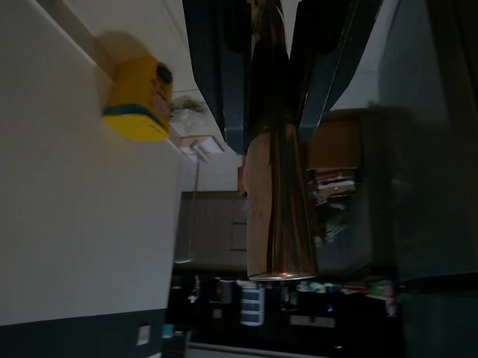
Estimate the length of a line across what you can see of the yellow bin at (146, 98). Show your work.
Physical span ≈ 20.3 cm
Edge pixels: (111, 96), (171, 100)
Span in pixels = sqrt((171 - 111)^2 + (100 - 96)^2) = 60 px
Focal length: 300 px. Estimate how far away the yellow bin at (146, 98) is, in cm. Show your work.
Depth = focal length * physical span / span in pixels = 300 * 20.3 / 60 = 101.5 cm
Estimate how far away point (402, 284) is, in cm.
82.3
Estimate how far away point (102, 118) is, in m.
0.995
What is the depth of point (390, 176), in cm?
88.8
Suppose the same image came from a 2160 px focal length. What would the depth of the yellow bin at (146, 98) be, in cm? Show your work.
Depth = focal length * physical span / span in pixels = 2160 * 20.3 / 60 = 730.8 cm
